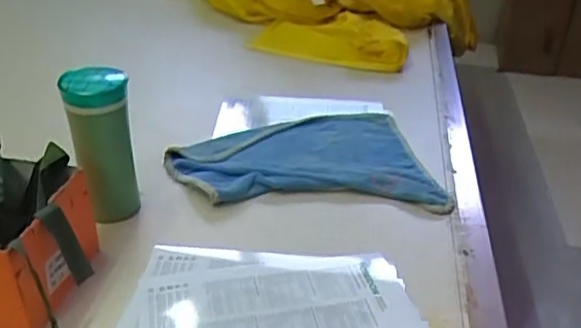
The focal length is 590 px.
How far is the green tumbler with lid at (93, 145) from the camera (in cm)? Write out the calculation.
Edges: (91, 66), (107, 223)
Real span ≈ 18.8 cm
Span in pixels = √((107 - 91)² + (223 - 66)²) = 158 px
Distance from the camera = focal length × real span / span in pixels = 590 × 18.8 / 158 = 70.2 cm
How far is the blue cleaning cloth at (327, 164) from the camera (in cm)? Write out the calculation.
Edges: (163, 163), (432, 175)
Real span ≈ 40.7 cm
Span in pixels = √((432 - 163)² + (175 - 163)²) = 269 px
Distance from the camera = focal length × real span / span in pixels = 590 × 40.7 / 269 = 89.3 cm
